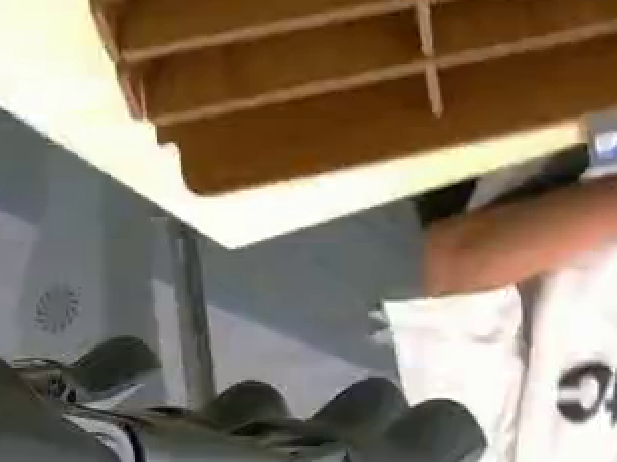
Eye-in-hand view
Operator: In terms of depth, which comes first from the camera: the surface at 296,155 or the surface at 553,442?
Robot: The surface at 296,155 is nearer.
Operator: Tell me if the surface at 481,324 is farther away than the surface at 310,83. Answer yes or no.
Robot: Yes
Operator: Distance of the surface at 294,139 from the lens, in cm?
Robot: Close to 31.9 centimeters.
Operator: Depth reading at the surface at 579,7, in cm?
Robot: I'd say 29.8 centimeters.
Operator: distance from camera to the surface at 567,199, in cm?
Robot: The surface at 567,199 sits about 82.1 centimeters away.
Operator: Tell me how far it is between the surface at 481,324 and the surface at 553,442. (in cm)
Robot: roughly 13.9 centimeters
